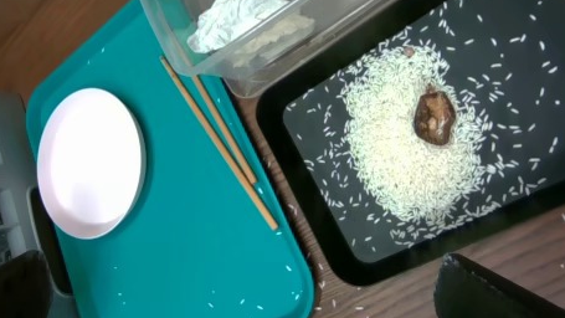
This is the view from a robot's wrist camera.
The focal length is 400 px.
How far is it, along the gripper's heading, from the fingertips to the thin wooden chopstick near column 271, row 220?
~24.7 centimetres.
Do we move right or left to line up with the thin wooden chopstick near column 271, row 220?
Right.
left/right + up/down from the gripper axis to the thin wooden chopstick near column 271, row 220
2.8 centimetres right; 17.5 centimetres down.
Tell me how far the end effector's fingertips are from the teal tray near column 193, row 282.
~36.7 centimetres.
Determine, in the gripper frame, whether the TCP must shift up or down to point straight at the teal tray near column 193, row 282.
Down.
